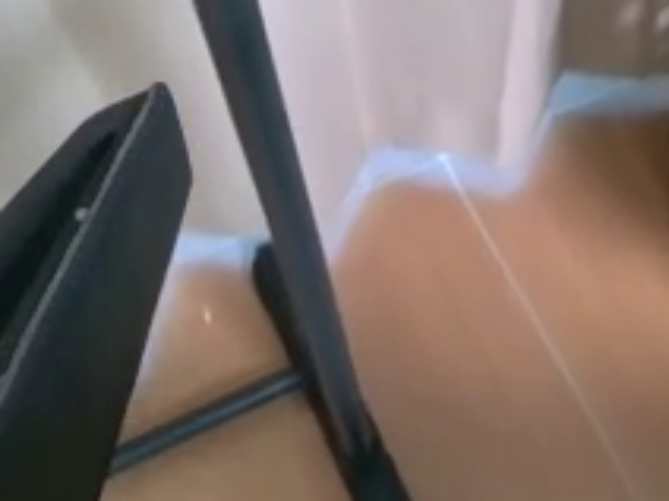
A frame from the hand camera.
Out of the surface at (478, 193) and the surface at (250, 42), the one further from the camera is the surface at (478, 193).
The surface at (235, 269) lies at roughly 938 mm from the camera.
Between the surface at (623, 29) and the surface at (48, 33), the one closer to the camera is the surface at (48, 33).
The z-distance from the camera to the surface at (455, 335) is 888 mm.
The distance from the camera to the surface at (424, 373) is 875 mm.
